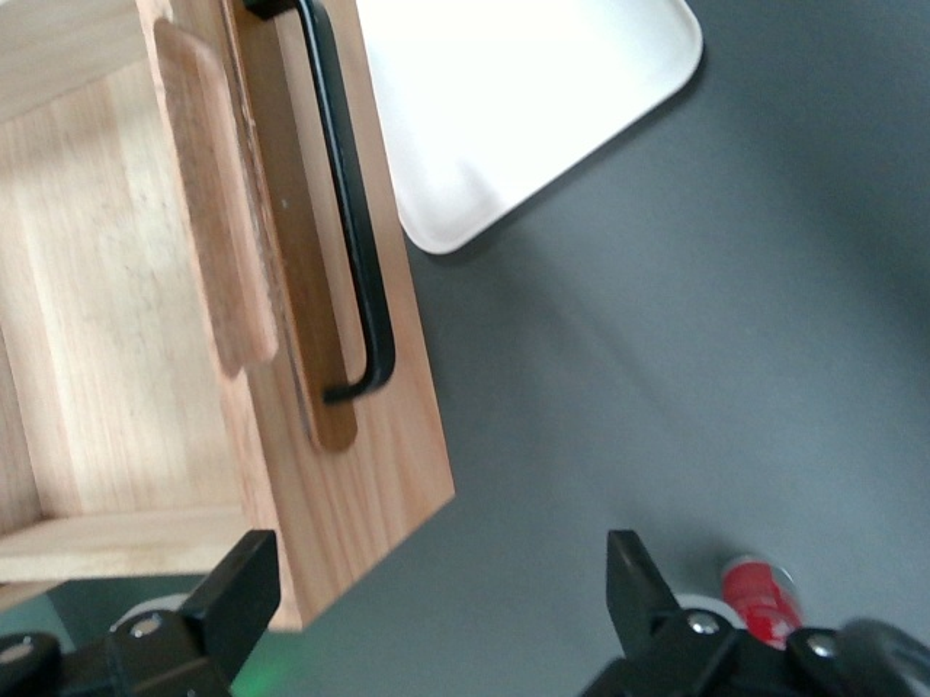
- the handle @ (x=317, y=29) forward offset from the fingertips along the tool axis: 7.7 cm
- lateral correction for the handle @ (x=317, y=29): left
